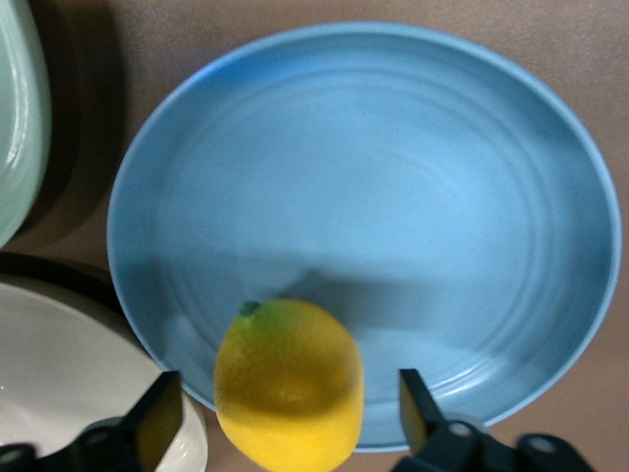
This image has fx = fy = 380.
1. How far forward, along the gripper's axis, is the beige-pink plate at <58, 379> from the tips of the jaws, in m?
Approximately 0.068 metres.
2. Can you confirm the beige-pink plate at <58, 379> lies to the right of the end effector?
No.
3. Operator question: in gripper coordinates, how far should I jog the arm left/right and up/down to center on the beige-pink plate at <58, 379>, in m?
0.149 metres to the left and 0.036 metres down.
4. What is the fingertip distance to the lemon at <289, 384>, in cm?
Approximately 2.0 centimetres.
